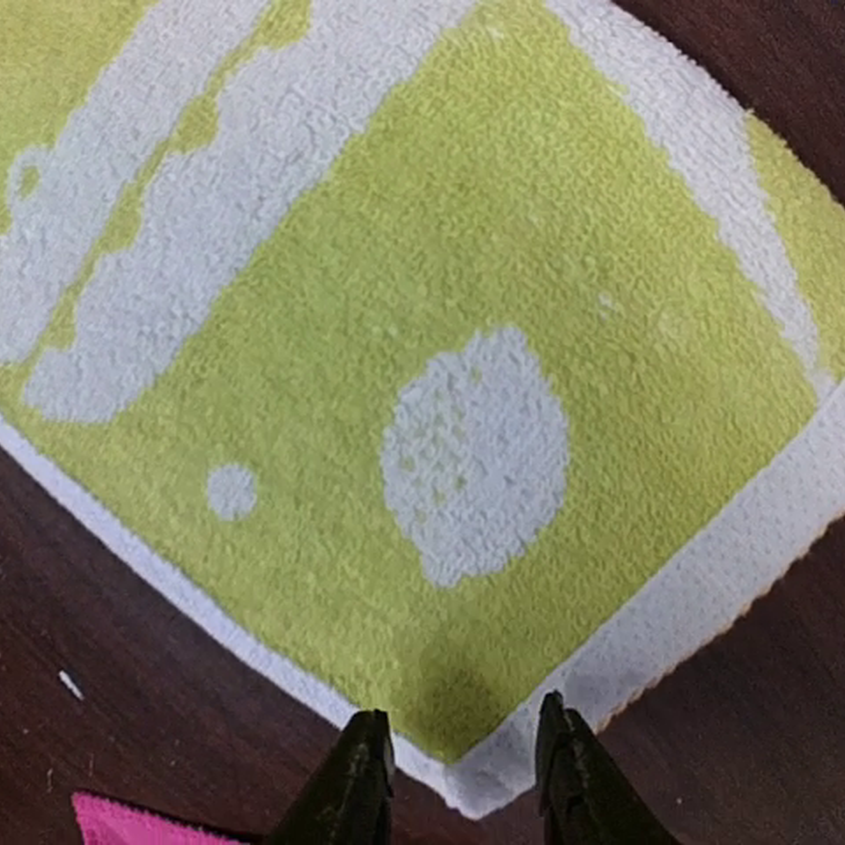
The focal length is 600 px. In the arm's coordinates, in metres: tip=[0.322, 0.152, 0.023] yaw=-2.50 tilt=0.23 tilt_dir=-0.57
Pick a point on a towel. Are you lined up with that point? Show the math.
Towel: at (430, 330)
Spot straight below the gripper: (469, 703)
Gap right in the image: about -0.005 m
Gap up in the image: about 0.067 m
Image right, in the arm's axes = (cos(yaw), sin(yaw)) = (cos(-2.50), sin(-2.50)) = (-0.801, -0.598)
Image up, in the arm's axes = (-sin(yaw), cos(yaw)) = (0.598, -0.801)
Move = gap right * image right + gap up * image up = -0.005 * (-0.801, -0.598) + 0.067 * (0.598, -0.801) = (0.044, -0.051) m
Goal = tip + move = (0.322, 0.152) + (0.044, -0.051) = (0.366, 0.101) m
Length of the move = sqrt(0.044^2 + (-0.051)^2) = 0.067 m
Lined up (within 0.02 m)? 0.067 >= 0.02, so no
